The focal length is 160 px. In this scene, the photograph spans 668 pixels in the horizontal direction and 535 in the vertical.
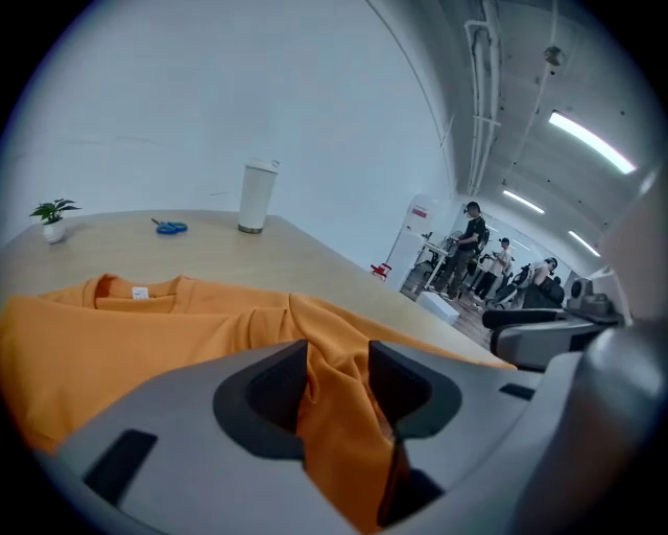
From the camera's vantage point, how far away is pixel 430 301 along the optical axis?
1644 millimetres

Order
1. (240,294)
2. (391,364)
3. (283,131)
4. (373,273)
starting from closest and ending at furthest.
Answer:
(391,364) → (240,294) → (283,131) → (373,273)

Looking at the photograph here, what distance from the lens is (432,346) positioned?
0.20 metres

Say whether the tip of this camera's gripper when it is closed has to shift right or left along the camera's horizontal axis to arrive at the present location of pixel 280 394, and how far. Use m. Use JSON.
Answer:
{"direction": "left", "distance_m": 0.036}

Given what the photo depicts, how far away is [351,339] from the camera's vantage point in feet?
0.48

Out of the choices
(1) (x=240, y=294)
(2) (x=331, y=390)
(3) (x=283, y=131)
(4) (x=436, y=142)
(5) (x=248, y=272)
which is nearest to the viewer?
(2) (x=331, y=390)

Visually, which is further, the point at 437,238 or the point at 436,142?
the point at 437,238

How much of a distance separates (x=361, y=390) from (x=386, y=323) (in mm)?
149

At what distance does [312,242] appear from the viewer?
1.549 ft

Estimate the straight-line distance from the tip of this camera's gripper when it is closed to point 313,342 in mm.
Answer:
42

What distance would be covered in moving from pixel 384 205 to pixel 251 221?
1.17m

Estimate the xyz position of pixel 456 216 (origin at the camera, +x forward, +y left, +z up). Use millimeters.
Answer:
(3852, -3496, 1438)

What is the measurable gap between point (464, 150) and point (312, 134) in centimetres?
399.1

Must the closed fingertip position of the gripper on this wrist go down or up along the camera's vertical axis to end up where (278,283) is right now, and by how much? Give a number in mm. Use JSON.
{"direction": "up", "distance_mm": 25}

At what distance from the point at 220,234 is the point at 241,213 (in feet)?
0.26

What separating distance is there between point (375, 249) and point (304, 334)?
1.48 m

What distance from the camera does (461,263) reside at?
2.40 m

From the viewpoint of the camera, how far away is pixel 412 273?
3.10 metres

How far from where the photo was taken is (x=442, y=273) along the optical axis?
2763 millimetres

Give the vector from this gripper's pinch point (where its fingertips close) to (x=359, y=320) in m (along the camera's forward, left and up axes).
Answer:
(0.093, -0.022, -0.019)

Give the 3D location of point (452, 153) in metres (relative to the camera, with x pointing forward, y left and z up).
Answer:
(1.961, -1.948, 1.906)

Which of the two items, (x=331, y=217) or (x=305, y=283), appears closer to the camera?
(x=305, y=283)

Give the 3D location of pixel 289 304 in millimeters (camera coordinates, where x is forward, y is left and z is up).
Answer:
(171, 53, -43)

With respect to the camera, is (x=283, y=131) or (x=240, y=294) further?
(x=283, y=131)

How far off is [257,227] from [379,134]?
97.2 cm

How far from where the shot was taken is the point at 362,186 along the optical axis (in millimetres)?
960

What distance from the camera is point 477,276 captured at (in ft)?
10.99
